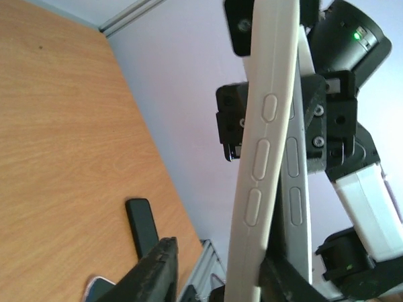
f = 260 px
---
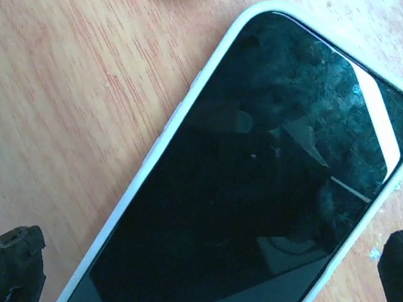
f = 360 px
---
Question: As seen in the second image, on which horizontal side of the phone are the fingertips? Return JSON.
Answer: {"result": "left"}

